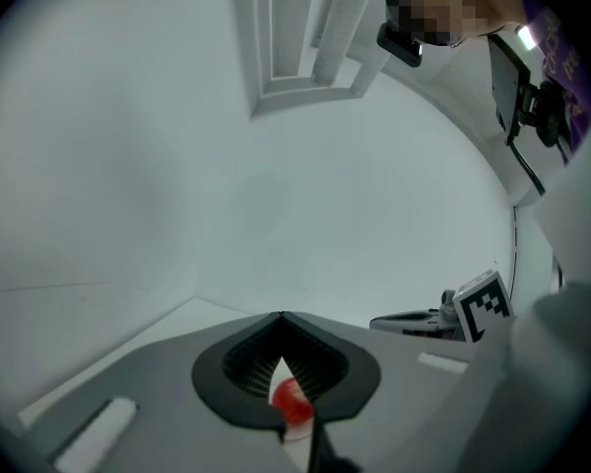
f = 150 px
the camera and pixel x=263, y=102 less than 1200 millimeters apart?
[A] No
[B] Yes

B

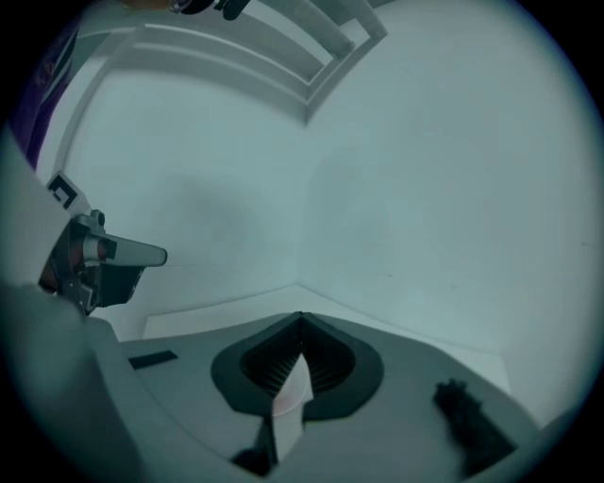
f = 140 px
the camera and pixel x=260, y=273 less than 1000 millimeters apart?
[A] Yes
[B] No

A

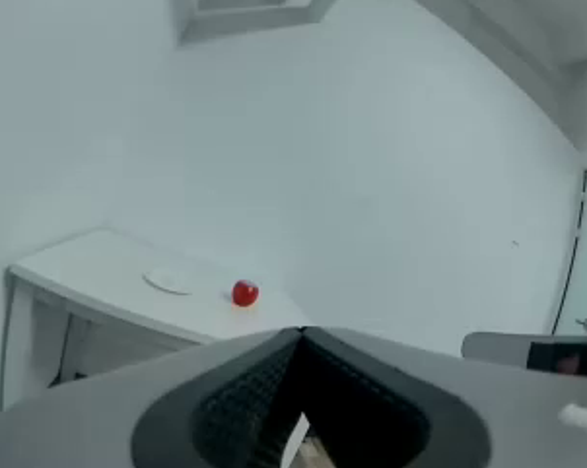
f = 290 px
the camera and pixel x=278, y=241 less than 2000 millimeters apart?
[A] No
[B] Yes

B

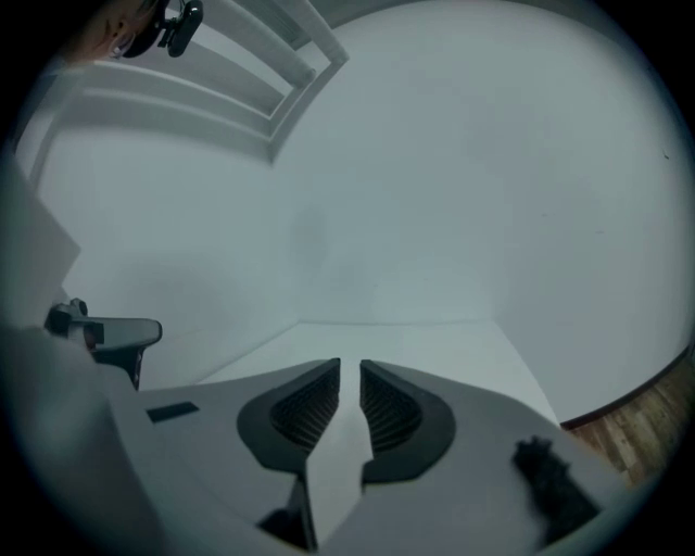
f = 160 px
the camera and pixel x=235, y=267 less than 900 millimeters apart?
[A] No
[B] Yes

B

